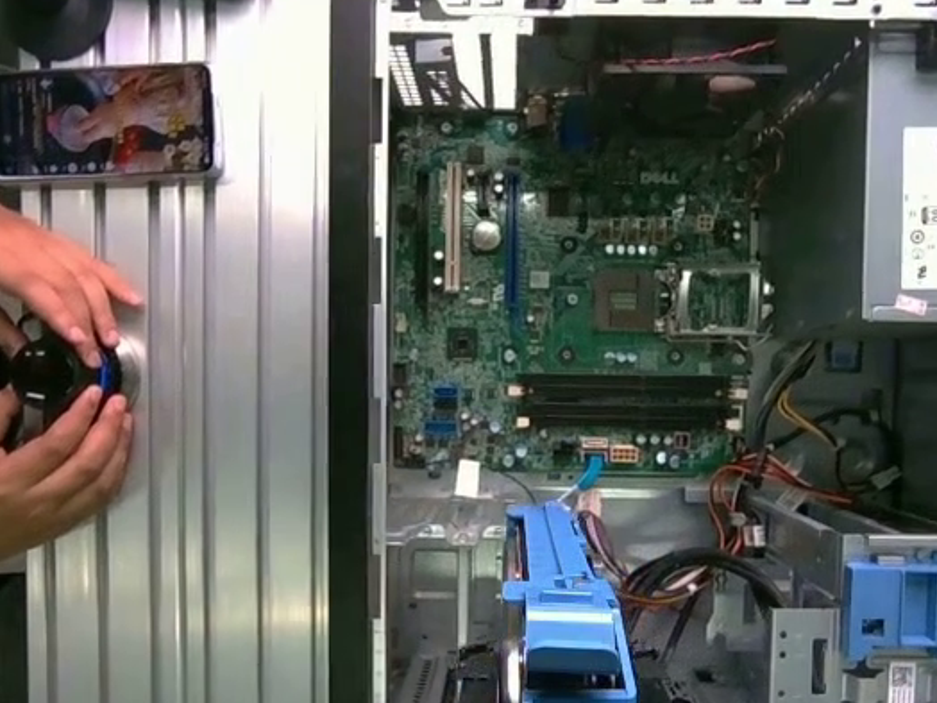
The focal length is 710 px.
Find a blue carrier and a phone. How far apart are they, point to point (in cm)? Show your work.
Blue carrier: at (569, 668), depth: about 13.6 cm
Phone: at (99, 122), depth: about 49.3 cm
Offset across the image: about 39.1 cm
Depth offset = 49.3 - 13.6 = 35.7 cm
Distance = sqrt(offset across the image^2 + depth offset^2) = sqrt(39.1^2 + 35.7^2) = 52.9 cm
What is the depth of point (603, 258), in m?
0.486
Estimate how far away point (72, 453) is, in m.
0.467
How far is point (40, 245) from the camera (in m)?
0.465
